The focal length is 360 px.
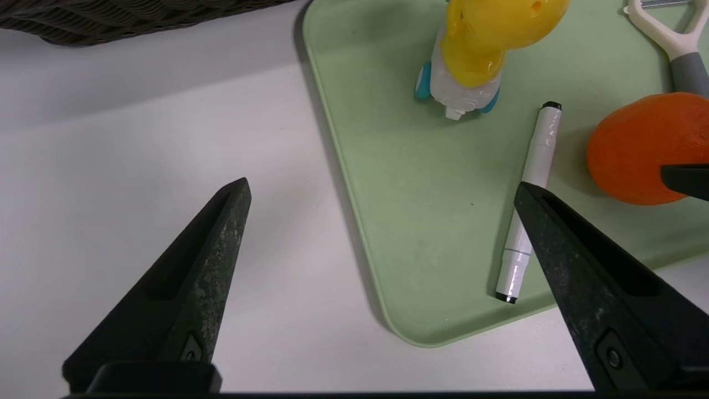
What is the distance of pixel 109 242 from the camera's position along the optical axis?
0.814 feet

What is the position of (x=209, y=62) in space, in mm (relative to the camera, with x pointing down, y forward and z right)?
(-105, 266, -109)

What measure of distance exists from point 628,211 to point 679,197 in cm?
5.4

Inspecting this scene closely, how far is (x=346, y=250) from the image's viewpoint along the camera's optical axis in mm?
261

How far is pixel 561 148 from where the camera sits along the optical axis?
278 mm

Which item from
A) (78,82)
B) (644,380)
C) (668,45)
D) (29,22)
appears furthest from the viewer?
(668,45)

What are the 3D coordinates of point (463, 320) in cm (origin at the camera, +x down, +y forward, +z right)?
(8.6, 26.0, 8.0)

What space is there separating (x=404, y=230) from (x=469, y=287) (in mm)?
64

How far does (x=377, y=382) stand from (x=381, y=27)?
10.44 inches

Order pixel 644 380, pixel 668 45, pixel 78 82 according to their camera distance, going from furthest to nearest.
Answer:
pixel 668 45, pixel 78 82, pixel 644 380

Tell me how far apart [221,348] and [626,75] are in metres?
0.378

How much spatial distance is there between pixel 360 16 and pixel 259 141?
0.410 feet

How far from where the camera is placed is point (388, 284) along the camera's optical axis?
258mm

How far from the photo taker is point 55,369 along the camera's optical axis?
0.779 feet

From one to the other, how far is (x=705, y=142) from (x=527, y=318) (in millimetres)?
155

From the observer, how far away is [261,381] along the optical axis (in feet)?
0.811

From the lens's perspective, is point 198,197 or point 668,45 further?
point 668,45

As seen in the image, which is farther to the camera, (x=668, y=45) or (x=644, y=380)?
(x=668, y=45)

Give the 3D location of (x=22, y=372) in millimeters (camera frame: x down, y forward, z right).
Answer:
(113, 236, -220)

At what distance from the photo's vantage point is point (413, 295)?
0.259 m

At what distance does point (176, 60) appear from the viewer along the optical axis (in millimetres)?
264

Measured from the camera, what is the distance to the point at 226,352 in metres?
0.247

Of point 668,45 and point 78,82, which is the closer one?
point 78,82
